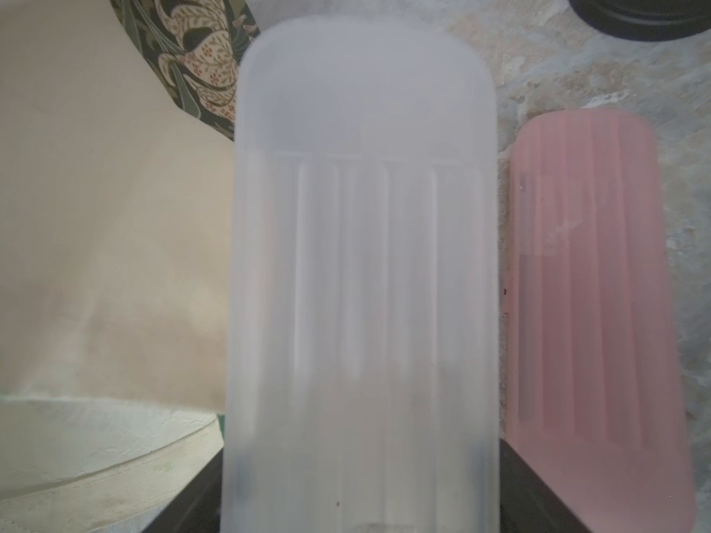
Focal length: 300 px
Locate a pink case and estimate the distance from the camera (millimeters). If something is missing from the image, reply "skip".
(594,300), 162 millimeters
